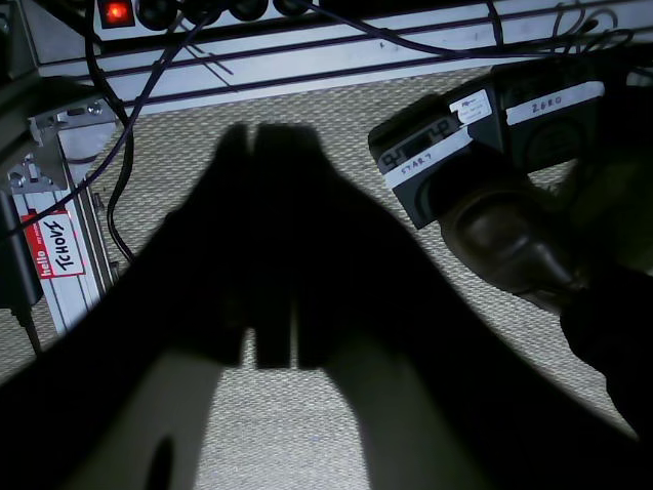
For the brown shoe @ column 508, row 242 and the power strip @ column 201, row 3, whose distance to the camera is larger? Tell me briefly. My answer is the brown shoe.
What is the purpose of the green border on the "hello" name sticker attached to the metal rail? The sticker's border is red, not green.
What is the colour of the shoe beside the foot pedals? The shoe is dark brown.
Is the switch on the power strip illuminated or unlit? The switch on the power strip is illuminated.
